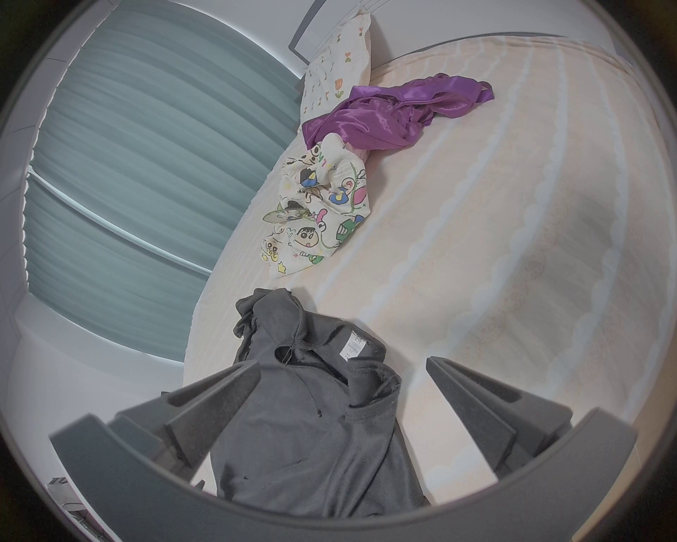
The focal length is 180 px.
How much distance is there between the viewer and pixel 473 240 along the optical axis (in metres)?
0.136

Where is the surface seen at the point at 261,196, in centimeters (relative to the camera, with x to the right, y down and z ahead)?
(-39.9, -39.3, 87.2)

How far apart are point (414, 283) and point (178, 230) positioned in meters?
1.761

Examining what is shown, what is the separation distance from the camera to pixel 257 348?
0.936 feet

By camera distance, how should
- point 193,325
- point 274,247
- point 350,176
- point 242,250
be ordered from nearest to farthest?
point 350,176 < point 274,247 < point 242,250 < point 193,325

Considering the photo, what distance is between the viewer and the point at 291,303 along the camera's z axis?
0.768 feet

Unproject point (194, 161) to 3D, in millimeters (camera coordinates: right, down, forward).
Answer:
(-1056, -813, 1004)

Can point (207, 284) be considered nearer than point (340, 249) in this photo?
No

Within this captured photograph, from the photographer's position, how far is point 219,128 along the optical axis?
0.967 m

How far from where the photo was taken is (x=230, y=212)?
1.342 meters

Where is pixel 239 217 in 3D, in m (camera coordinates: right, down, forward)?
(-0.831, -0.452, 1.399)

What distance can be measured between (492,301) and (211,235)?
1.754m

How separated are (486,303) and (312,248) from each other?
0.723ft

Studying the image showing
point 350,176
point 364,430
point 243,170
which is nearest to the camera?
point 364,430

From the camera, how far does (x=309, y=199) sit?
0.251m

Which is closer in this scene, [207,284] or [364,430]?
[364,430]

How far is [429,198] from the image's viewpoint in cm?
18.4

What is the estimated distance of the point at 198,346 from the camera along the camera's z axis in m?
0.729

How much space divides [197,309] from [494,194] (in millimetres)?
1561

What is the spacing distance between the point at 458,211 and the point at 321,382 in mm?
229

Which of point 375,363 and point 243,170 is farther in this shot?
point 243,170

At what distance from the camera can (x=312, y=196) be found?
248mm

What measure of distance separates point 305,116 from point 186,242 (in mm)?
1343
